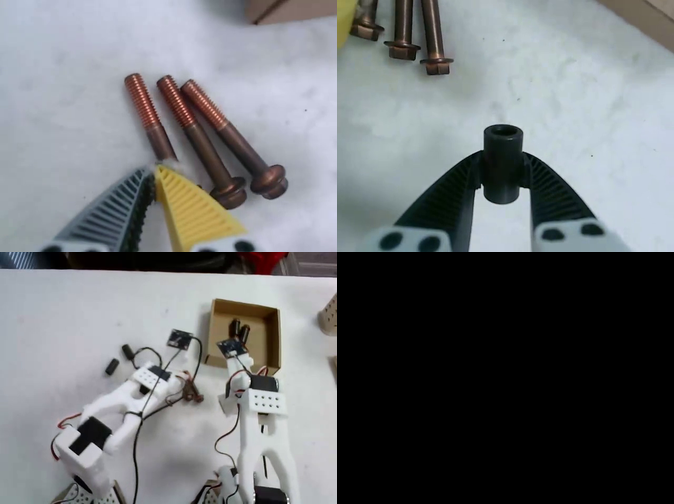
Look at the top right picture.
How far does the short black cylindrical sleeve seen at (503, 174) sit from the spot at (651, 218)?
15.8 cm

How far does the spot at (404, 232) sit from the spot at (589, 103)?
14.0 cm

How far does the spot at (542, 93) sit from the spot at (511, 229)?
11.5 cm

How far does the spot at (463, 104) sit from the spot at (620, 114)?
11.3 cm

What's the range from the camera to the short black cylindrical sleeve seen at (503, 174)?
11.7 cm

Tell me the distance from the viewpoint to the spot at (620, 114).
17.3 cm

